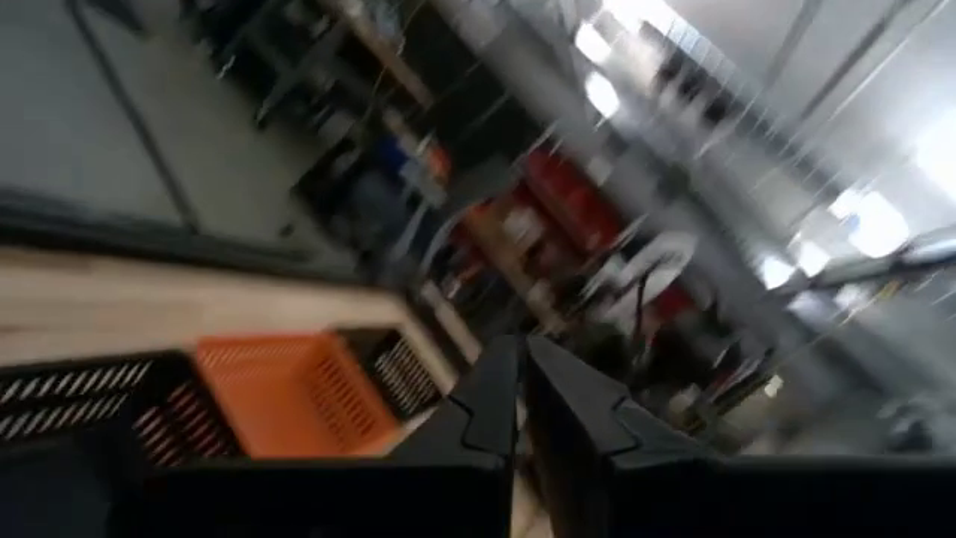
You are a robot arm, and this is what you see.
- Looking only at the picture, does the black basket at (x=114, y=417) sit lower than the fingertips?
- Yes.
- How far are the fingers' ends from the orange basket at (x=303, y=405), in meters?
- 0.371 meters.
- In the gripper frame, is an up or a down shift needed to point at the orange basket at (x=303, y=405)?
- Down.
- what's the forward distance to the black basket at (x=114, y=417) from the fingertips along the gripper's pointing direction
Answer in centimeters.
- 13.7 centimeters.
